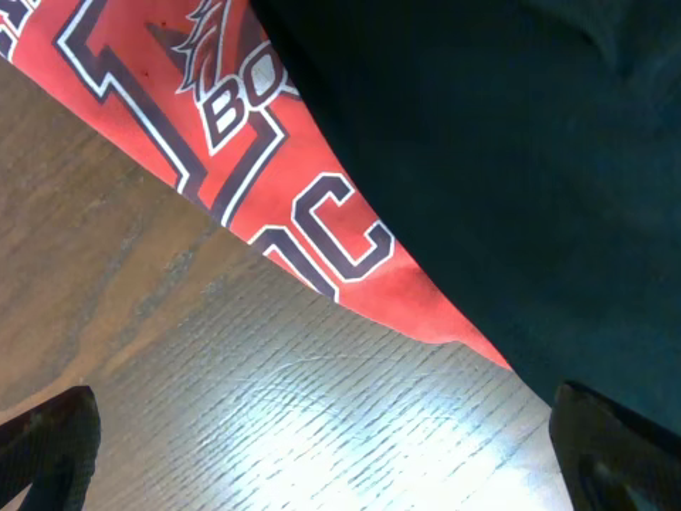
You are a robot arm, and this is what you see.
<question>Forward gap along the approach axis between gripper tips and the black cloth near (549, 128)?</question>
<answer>133mm</answer>
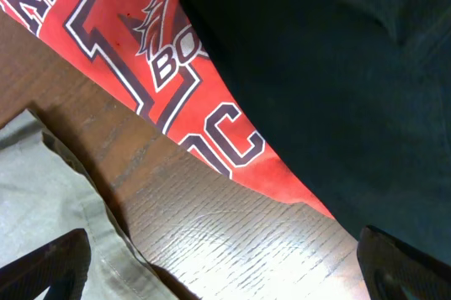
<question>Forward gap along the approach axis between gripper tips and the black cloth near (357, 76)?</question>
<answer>133mm</answer>
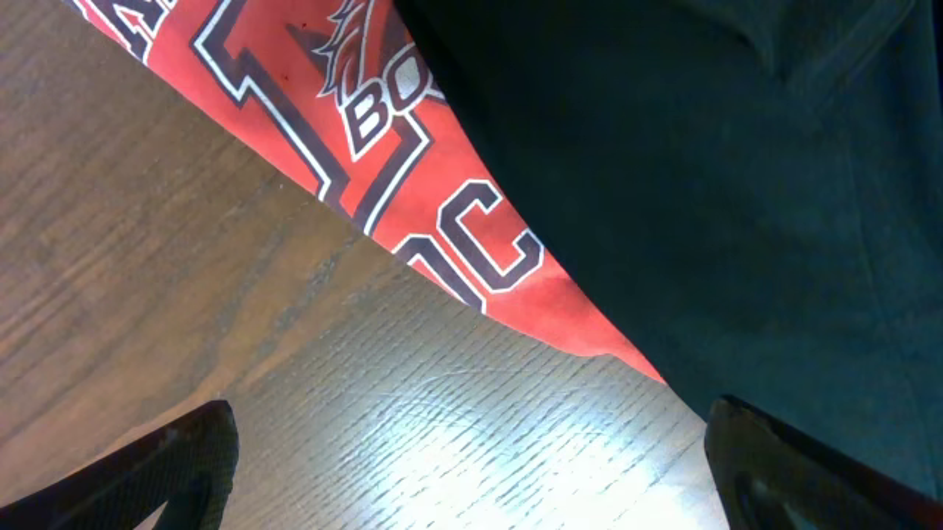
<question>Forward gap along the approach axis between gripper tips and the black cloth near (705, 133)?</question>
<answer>133mm</answer>
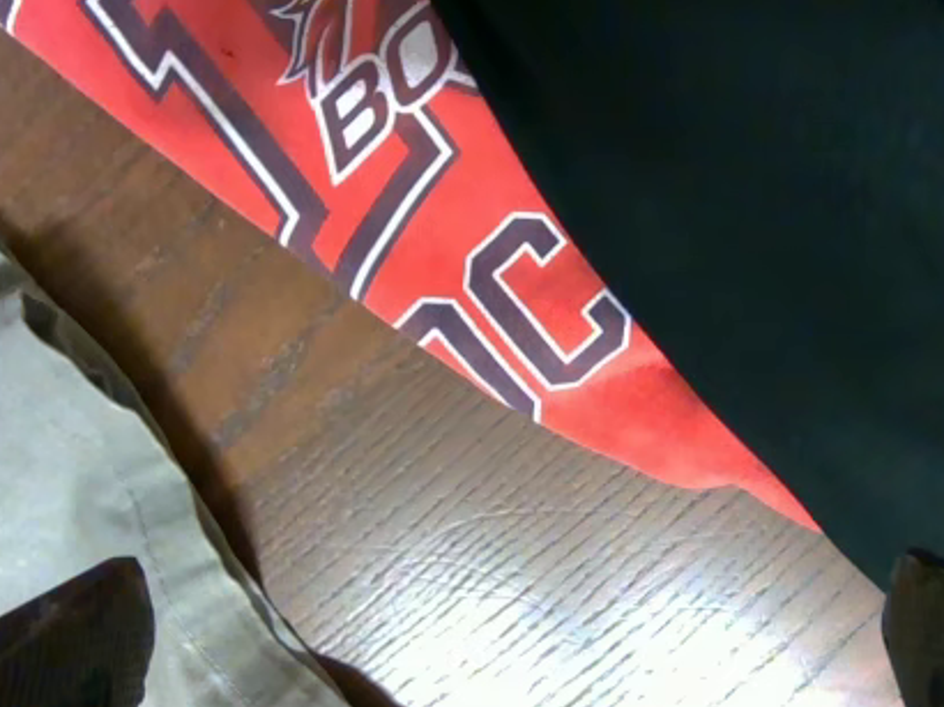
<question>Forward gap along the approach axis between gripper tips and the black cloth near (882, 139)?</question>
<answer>133mm</answer>
